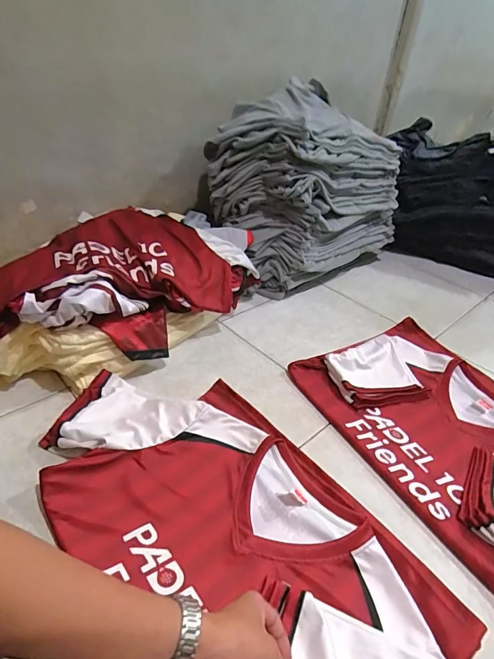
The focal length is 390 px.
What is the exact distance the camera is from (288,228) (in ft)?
3.397

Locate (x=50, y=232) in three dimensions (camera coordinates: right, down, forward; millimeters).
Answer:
(-472, -233, 935)

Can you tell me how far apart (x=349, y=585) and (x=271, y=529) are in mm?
125

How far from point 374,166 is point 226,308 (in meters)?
0.607

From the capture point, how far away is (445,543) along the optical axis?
0.584m

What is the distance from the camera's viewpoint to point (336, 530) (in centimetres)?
56.7

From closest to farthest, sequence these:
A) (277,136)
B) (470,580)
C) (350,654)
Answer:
(350,654) < (470,580) < (277,136)

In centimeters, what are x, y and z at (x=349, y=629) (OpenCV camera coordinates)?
(12.5, 36.6, 47.5)

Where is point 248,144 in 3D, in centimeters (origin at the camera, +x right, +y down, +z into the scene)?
(0.4, -45.1, 95.0)

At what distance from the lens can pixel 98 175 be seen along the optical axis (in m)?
1.039

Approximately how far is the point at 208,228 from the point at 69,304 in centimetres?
49.4

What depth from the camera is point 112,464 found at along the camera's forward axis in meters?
0.622

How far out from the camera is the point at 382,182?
3.780 feet

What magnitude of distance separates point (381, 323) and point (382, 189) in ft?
1.374

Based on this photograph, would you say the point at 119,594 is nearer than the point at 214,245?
Yes

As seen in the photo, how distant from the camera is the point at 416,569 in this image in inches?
20.95

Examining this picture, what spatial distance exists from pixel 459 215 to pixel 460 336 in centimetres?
41.9

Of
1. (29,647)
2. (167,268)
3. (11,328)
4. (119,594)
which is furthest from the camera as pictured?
(167,268)

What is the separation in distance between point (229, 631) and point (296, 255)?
823 mm

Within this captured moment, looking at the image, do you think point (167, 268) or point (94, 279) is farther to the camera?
point (167, 268)

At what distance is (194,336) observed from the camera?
3.098 feet

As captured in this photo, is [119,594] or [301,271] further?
[301,271]

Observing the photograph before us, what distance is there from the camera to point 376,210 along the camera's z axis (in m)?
1.138
